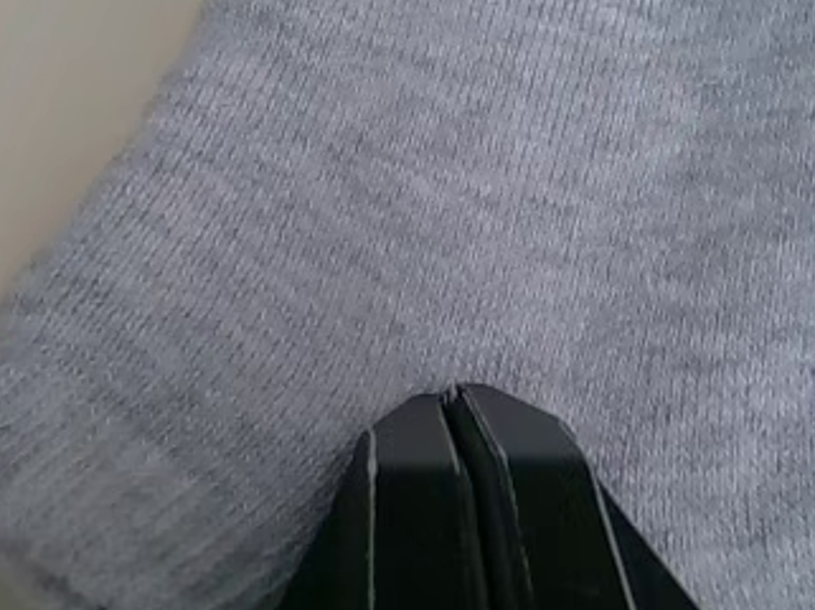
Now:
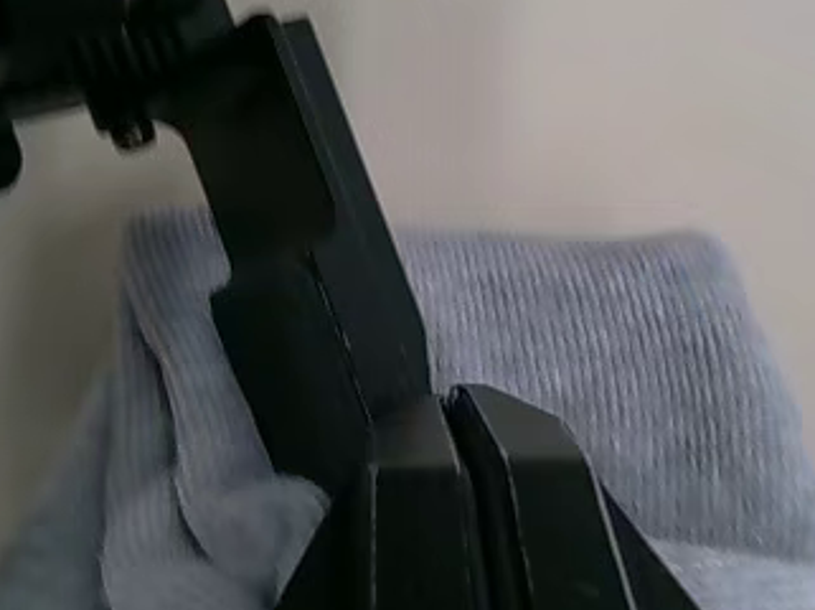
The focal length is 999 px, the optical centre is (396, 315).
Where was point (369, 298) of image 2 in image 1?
moved
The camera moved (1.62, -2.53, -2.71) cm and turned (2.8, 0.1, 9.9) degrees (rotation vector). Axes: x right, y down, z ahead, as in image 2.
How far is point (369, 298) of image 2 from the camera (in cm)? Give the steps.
Same point in image 1: it moved, so can't triangulate
Estimated depth ~ 10.6 cm
